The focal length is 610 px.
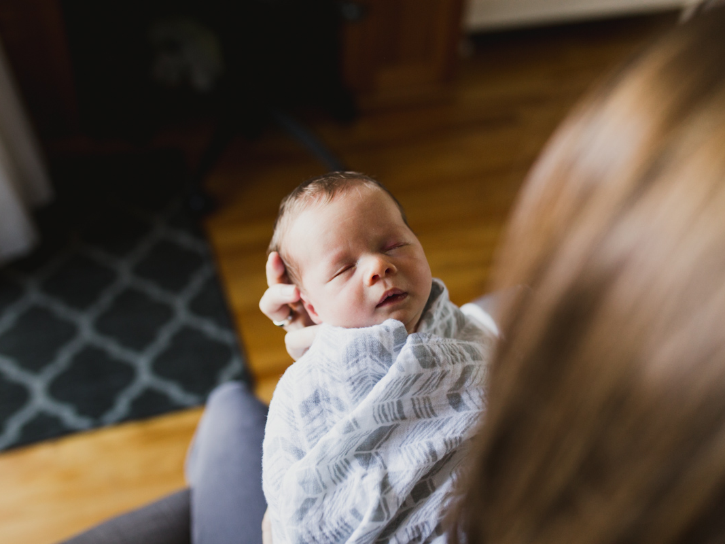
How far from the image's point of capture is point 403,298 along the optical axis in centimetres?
52

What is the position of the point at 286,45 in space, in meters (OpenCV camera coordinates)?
(-0.27, -0.80, 2.14)

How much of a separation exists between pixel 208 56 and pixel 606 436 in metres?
2.04

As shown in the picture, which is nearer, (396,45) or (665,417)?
(665,417)

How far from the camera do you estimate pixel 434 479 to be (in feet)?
1.67

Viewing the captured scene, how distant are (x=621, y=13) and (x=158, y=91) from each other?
2087mm

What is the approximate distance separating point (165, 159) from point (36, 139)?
1.29 feet

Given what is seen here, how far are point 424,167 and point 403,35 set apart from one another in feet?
1.78

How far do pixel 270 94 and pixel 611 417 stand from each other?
6.12 ft

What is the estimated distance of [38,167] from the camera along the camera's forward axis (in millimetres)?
1807

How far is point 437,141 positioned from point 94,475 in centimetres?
151

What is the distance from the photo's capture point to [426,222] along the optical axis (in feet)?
6.06

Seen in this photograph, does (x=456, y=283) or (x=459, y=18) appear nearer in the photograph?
(x=456, y=283)

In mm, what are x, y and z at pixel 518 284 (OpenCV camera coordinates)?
(81, 7, 317)

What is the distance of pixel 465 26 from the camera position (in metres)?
2.62

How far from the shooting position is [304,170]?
6.49 feet

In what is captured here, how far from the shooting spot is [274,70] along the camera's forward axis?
202 centimetres

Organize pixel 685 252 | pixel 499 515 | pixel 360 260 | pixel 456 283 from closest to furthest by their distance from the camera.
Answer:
pixel 685 252 → pixel 499 515 → pixel 360 260 → pixel 456 283

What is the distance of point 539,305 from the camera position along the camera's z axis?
297 mm

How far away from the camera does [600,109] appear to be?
0.30 meters

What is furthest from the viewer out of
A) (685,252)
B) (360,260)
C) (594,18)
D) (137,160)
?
(594,18)

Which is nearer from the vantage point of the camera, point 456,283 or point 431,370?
point 431,370

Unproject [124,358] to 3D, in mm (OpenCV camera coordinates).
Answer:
(-613, 221, 1552)
